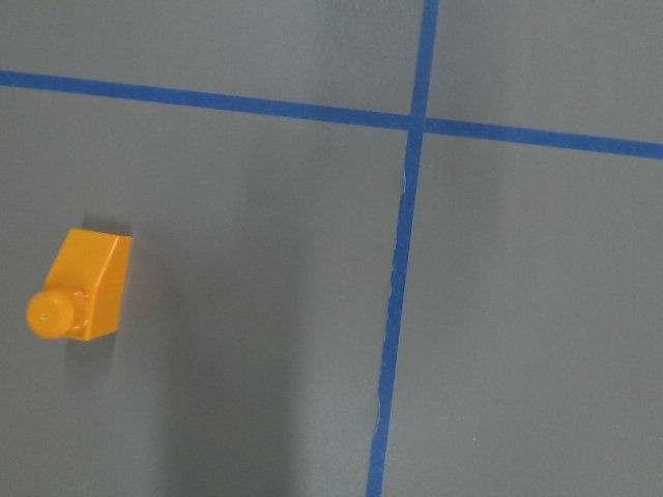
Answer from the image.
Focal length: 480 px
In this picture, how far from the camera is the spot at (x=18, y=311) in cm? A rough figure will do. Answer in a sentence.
I'd estimate 32cm.
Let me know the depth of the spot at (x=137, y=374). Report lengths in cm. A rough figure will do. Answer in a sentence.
Its depth is about 32cm.
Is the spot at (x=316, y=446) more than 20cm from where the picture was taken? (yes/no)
Yes
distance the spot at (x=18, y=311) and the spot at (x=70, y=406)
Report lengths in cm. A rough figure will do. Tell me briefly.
approx 7cm
